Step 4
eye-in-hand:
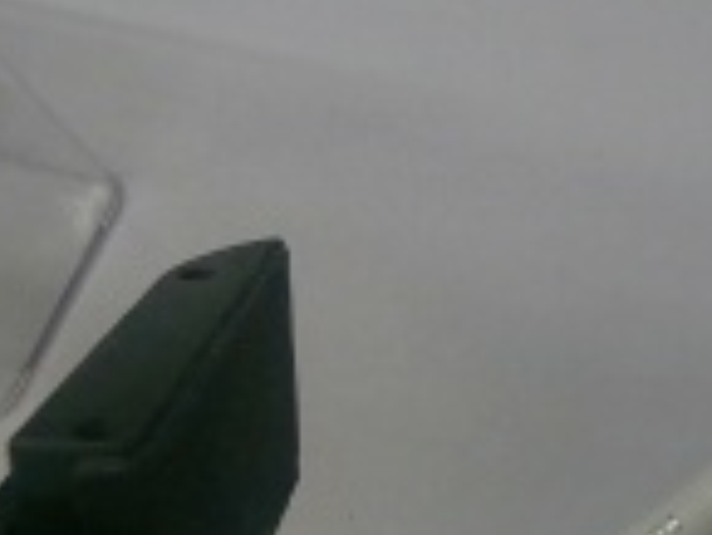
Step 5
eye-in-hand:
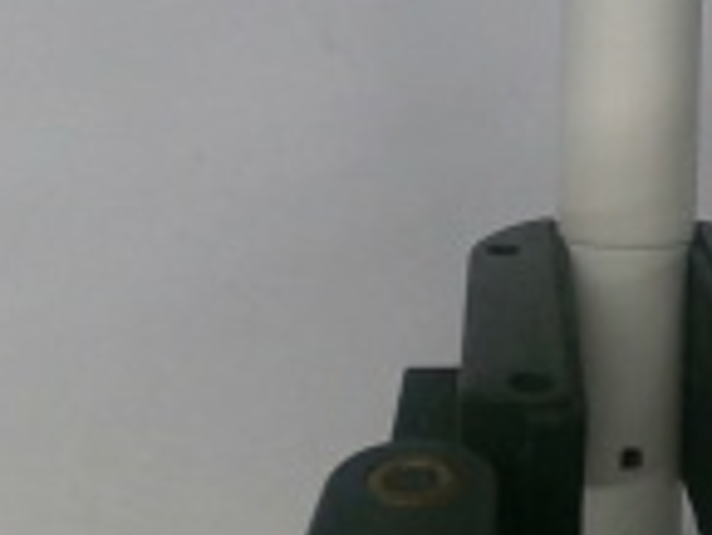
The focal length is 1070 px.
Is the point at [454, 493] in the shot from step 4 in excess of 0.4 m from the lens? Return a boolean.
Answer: False
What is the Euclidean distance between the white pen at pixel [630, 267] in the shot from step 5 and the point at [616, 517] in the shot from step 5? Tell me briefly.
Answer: roughly 0.023 m
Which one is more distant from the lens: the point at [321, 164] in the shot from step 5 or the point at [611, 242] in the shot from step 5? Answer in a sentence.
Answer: The point at [321, 164] in the shot from step 5 is more distant.
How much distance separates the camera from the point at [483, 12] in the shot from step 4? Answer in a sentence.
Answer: The depth is 0.243 m.
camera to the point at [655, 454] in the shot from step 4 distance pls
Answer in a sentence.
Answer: It's about 0.191 m away.
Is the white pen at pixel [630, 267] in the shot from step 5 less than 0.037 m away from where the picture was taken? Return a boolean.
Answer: False
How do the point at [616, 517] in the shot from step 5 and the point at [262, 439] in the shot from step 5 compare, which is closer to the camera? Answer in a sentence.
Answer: The point at [616, 517] in the shot from step 5 is the nearer one.
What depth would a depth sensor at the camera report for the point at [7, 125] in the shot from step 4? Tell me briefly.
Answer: Estimated at 0.210 m.
